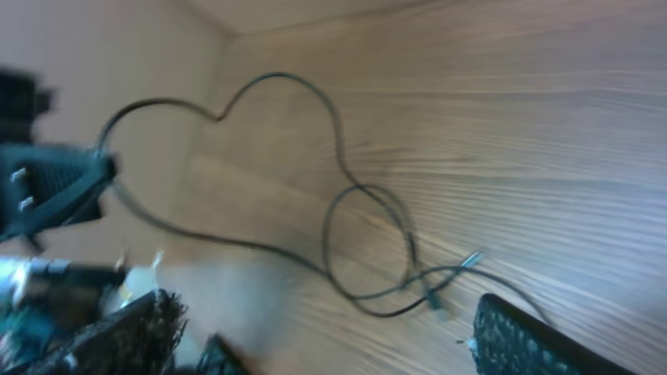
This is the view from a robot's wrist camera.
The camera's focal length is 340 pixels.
Between the spot at column 303, row 123 and the spot at column 548, row 164, which is nearer the lens?
spot at column 548, row 164

Need the camera-distance difference: the spot at column 508, row 159 minus the spot at column 637, row 351. Use m. Just the number.
0.115

Does the gap between the lens and the spot at column 223, row 282 exceed 0.4 metres? Write 1 for yes and 0 for no.
1

depth of the spot at column 360, row 117
Use m. Just the number.
0.619

Estimate how far from the lens the spot at column 88, row 121 is. Use m. Just the number.
0.887

